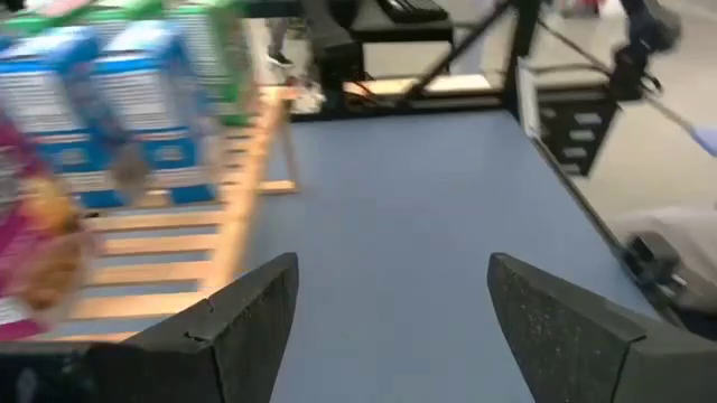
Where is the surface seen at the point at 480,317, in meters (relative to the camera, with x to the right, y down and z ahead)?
(0.130, 0.123, 0.397)

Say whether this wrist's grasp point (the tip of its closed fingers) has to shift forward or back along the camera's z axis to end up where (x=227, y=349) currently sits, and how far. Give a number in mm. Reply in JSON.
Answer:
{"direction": "back", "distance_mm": 47}

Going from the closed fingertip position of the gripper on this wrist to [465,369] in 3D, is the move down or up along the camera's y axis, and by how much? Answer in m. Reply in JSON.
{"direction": "down", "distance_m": 0.143}

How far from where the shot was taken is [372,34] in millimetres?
1006

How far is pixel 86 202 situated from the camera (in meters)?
0.29

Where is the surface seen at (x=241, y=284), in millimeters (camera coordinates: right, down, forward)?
(-27, 18, 82)

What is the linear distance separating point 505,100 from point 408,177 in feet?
1.01

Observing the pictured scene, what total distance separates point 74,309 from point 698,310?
1.892 ft

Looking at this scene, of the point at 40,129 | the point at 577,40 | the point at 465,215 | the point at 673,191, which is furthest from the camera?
the point at 577,40

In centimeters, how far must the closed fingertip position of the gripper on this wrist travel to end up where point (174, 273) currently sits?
19.7

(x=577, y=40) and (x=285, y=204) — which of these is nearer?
(x=285, y=204)

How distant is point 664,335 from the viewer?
0.06 m

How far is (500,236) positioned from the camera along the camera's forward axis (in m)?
0.48

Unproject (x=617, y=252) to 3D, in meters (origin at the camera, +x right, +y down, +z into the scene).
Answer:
(0.323, 0.060, 0.453)

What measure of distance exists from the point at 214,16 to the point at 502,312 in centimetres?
35.7

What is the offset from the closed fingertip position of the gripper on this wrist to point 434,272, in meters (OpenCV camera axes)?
(0.079, 0.064, 0.337)

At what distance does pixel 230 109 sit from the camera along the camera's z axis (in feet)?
1.25

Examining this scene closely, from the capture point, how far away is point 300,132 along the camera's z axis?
70.7cm

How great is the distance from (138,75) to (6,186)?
0.10 m

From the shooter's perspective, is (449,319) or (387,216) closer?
(449,319)

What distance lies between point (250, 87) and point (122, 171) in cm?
17.1

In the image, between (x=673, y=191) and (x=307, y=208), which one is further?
(x=673, y=191)

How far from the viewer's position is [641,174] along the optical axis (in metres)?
1.62

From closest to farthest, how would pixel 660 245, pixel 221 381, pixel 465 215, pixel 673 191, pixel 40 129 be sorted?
pixel 221 381 < pixel 40 129 < pixel 660 245 < pixel 465 215 < pixel 673 191

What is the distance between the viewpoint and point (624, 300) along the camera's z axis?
0.40 metres

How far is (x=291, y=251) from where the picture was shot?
482mm

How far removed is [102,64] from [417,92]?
1.897ft
